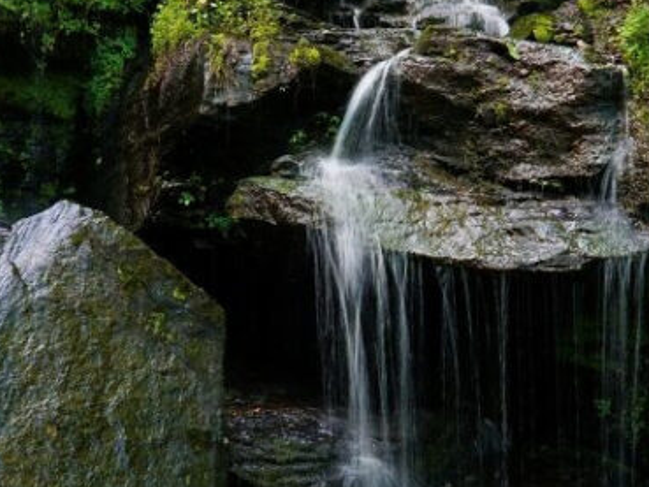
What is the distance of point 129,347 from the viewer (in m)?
7.01

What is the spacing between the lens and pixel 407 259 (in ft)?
24.4

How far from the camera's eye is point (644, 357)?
8.06 meters

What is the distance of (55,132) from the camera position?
1032cm

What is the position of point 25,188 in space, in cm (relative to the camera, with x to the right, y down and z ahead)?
(-278, -50, 1030)

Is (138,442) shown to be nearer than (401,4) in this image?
Yes

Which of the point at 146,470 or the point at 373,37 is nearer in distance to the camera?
the point at 146,470

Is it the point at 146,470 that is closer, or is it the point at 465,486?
the point at 146,470

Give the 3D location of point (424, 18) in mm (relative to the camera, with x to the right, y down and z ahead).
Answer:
(900, -2021, 10055)

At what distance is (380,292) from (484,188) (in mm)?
1108

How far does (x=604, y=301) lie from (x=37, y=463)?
3.89 m

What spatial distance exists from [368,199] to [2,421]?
9.39 feet

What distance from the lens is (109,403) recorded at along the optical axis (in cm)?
678

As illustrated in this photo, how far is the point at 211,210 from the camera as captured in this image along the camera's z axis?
8.24m

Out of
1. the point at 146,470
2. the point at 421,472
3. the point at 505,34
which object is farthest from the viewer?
the point at 505,34

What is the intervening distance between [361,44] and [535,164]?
2.00 metres

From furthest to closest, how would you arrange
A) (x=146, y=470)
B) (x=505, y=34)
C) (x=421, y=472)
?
(x=505, y=34) → (x=421, y=472) → (x=146, y=470)

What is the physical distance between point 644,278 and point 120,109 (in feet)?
16.1

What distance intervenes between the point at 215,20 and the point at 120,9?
6.07ft

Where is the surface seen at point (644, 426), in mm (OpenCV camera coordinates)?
(2403, 1376, 8294)

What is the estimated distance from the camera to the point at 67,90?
10.4 metres

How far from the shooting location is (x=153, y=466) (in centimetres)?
673

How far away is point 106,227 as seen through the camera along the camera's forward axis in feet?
24.0
